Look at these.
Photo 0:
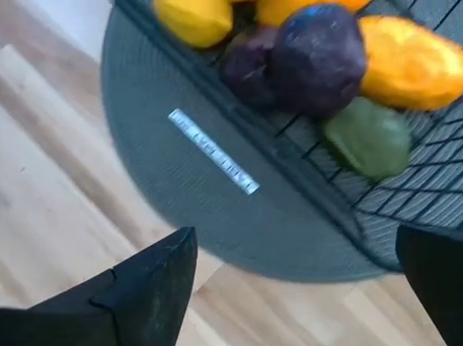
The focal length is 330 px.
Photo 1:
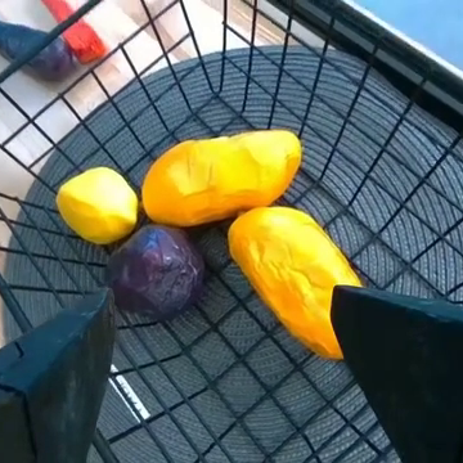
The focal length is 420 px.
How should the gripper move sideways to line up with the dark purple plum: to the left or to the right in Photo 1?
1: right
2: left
2
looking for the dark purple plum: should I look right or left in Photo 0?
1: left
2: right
2
